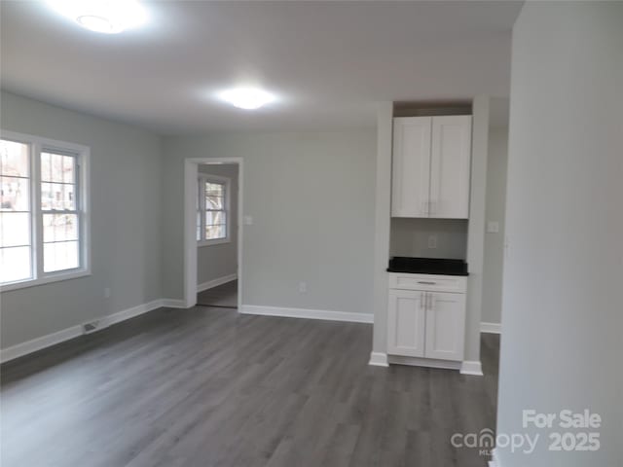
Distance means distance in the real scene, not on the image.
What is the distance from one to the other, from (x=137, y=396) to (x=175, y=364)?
666 millimetres

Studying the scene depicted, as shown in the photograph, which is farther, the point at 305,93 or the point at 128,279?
the point at 128,279

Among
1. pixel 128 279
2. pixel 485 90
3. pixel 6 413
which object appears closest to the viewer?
pixel 6 413

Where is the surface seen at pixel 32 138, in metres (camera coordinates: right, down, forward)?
(-2.69, -0.91, 3.85)

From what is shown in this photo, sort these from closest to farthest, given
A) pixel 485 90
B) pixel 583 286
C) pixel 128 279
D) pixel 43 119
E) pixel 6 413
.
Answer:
pixel 583 286 → pixel 6 413 → pixel 485 90 → pixel 43 119 → pixel 128 279

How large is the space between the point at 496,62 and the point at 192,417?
3.18 m

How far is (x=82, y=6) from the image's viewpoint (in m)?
2.00

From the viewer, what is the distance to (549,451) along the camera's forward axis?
139cm

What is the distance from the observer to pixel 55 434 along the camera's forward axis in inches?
98.1

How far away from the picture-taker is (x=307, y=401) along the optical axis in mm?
3010

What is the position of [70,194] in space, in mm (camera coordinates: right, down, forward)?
(-2659, -435, 4410)

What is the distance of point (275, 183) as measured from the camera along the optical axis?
540cm

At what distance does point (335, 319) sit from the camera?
5.26m

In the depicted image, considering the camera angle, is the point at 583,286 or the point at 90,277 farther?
the point at 90,277

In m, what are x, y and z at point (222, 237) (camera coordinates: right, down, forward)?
(-1.72, 0.08, 7.73)

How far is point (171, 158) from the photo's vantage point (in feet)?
18.9

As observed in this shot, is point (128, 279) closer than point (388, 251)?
No

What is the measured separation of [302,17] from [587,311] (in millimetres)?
1846

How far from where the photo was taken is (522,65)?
1.93 metres

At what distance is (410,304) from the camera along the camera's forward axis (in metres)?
3.71

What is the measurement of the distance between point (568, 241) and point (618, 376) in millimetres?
417

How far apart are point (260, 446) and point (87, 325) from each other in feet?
10.1

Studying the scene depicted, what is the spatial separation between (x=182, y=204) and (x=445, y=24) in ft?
14.8
